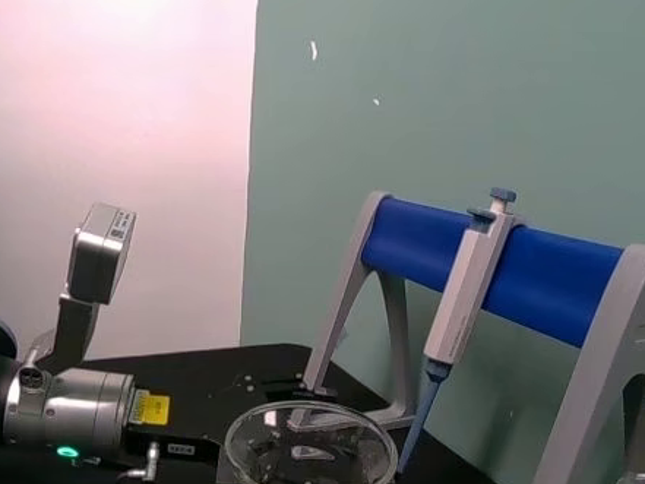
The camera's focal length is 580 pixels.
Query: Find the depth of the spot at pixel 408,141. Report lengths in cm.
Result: 69.8 cm
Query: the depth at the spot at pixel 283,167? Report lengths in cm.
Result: 98.2 cm
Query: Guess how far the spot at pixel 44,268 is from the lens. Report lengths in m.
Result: 0.991 m
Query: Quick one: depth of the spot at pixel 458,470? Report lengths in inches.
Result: 23.4 in
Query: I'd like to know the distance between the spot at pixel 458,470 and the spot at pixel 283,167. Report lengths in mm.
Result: 570 mm
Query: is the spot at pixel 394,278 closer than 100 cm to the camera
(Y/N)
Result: Y
